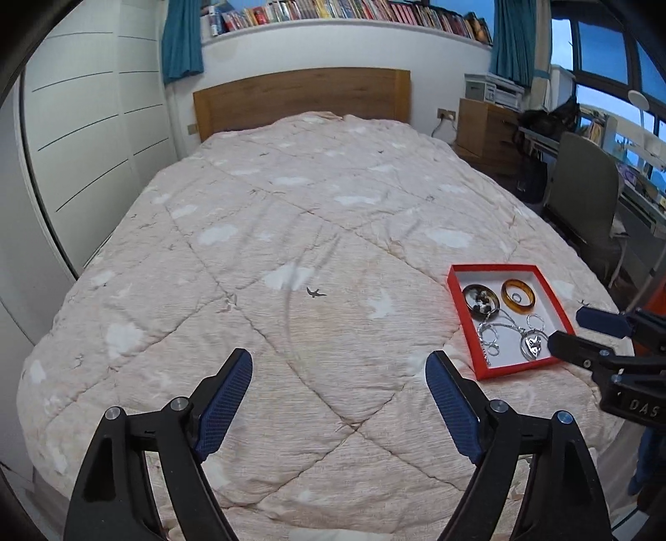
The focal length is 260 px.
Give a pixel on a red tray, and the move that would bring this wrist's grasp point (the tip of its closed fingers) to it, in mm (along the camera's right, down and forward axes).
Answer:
(460,308), offset (193, 5, 241)

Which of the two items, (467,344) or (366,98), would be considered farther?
(366,98)

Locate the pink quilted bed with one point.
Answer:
(291, 233)

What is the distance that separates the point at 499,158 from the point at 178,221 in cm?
198.9

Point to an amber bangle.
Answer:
(518, 296)

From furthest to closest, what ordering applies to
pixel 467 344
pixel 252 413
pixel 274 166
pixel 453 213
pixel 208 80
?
pixel 208 80 → pixel 274 166 → pixel 453 213 → pixel 467 344 → pixel 252 413

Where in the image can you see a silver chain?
(489, 333)

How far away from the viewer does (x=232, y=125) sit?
1.476 m

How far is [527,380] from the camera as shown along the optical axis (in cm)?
27.5

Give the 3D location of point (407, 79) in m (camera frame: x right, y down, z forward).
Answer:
(0.497, -1.460, 1.354)

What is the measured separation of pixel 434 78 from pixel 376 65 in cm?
46.7

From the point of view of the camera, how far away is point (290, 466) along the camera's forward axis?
23.3 cm

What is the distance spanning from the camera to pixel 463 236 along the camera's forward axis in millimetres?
535

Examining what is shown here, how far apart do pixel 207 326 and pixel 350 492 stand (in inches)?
12.28

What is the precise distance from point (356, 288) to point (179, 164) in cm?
125.5

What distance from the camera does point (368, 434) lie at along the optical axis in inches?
10.23

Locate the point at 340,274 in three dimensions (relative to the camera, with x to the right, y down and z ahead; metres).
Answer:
(0.004, -0.015, 0.449)

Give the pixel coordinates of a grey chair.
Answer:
[583, 192]

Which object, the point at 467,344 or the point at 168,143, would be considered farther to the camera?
the point at 168,143

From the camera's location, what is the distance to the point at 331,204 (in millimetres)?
651

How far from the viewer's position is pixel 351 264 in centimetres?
46.7

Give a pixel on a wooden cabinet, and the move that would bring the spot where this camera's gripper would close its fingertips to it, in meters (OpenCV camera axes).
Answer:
(487, 129), offset (1.037, -1.104, 1.187)

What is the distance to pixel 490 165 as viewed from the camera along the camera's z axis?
149.2cm
